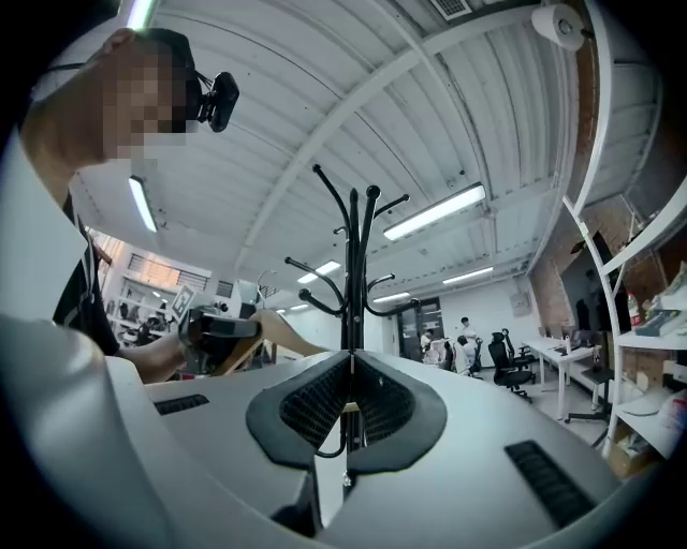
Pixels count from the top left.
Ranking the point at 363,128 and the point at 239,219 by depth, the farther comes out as the point at 239,219.
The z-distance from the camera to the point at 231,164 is 4.4 ft.
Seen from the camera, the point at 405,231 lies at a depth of 6.1 ft.
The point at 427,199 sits 6.1 ft from the camera.
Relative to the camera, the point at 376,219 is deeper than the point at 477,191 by 3.5 ft.
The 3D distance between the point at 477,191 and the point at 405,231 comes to 2.9 ft.
